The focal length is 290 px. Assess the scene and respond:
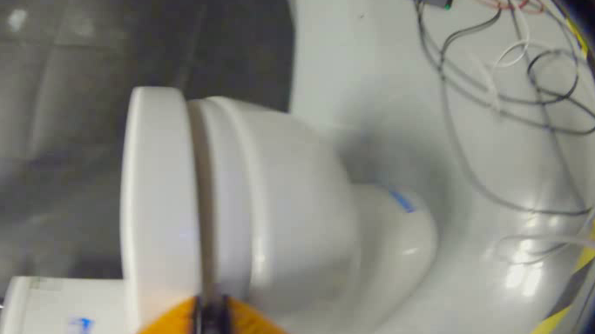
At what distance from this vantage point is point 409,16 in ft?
1.595

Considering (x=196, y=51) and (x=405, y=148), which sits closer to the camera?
(x=405, y=148)

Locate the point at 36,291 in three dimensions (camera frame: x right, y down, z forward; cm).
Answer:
(-43.8, 25.2, 29.2)

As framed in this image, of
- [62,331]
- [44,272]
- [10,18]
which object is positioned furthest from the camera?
[44,272]

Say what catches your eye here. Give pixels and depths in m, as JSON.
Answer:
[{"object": "pale grey floor", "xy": [390, 83], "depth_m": 0.551}]

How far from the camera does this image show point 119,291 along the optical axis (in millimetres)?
389

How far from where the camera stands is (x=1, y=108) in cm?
36.3

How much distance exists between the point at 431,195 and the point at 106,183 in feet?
2.265

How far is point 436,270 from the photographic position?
17.01 inches

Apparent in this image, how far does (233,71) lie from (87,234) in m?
0.610

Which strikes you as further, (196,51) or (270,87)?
(270,87)

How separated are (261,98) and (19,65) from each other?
24.79 inches

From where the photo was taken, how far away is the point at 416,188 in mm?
497

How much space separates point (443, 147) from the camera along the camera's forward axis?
0.457 meters

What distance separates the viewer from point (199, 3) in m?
0.589

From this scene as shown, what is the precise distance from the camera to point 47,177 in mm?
467

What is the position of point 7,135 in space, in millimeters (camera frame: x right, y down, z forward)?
(-627, -106, 387)

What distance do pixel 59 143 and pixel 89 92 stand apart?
151mm
